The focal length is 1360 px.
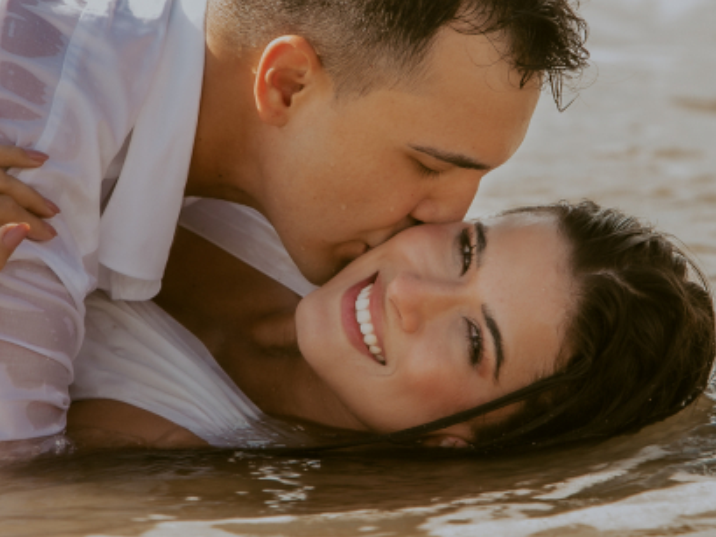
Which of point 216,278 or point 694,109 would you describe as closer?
point 216,278

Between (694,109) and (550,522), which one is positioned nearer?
(550,522)

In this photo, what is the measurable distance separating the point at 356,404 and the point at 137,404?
1.69 feet

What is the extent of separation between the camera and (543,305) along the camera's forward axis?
10.2 ft

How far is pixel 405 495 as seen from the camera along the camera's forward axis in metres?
2.88

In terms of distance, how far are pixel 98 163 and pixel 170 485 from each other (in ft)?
2.31

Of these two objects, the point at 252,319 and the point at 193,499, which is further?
the point at 252,319

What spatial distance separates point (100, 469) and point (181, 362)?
392 millimetres

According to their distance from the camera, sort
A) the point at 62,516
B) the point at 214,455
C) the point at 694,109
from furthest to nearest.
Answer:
the point at 694,109 > the point at 214,455 > the point at 62,516

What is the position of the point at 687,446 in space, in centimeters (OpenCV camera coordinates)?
(78, 42, 325)

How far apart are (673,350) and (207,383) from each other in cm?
112

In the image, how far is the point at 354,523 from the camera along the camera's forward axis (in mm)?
2637

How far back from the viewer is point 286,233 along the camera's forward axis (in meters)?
3.26

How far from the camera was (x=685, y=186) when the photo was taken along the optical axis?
17.2ft

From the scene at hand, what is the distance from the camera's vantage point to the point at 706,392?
367cm

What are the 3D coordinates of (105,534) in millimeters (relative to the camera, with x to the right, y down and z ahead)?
(-472, 497, 2546)

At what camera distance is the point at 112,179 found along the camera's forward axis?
299 centimetres

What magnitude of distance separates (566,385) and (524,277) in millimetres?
282

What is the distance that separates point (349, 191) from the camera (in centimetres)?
309

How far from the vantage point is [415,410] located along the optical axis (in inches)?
125

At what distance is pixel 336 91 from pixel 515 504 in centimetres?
97

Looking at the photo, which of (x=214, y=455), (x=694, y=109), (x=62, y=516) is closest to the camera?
(x=62, y=516)

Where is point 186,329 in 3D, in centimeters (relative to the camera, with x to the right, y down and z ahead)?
(-43, 16, 344)
